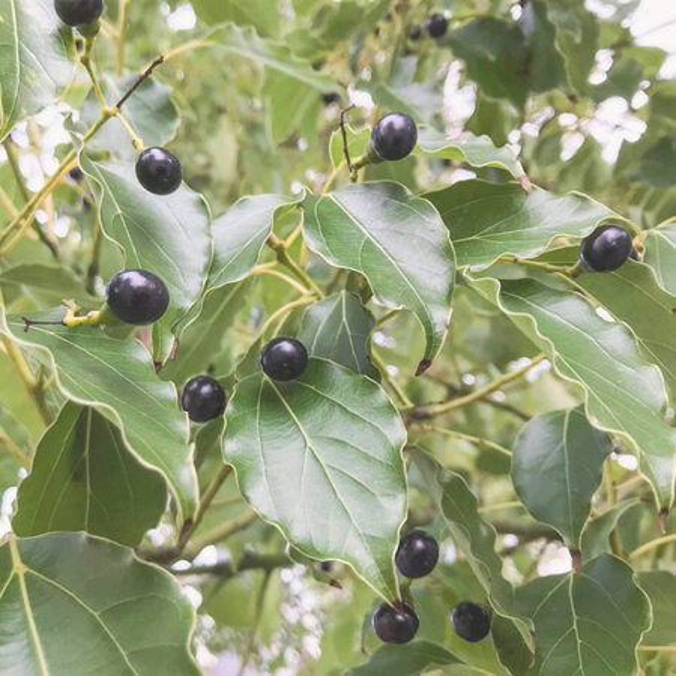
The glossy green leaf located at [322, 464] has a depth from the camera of 0.199 m.
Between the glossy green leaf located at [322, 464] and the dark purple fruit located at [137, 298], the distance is 0.040 m.
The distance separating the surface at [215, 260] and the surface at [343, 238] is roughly 0.024 m.
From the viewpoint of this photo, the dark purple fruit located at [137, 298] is 0.195 m away.
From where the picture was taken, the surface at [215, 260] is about 0.215 m away.
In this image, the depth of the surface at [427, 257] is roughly 0.202 m.
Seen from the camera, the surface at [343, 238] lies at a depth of 0.208 m.
